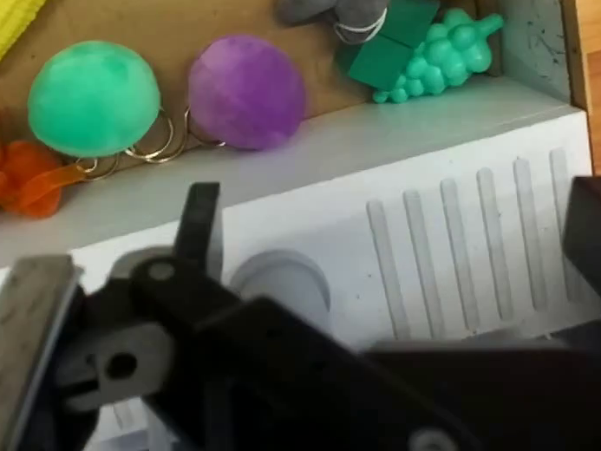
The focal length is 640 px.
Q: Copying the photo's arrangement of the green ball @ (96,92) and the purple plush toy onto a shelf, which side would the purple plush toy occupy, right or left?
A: right
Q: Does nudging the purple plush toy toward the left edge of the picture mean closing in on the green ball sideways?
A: yes
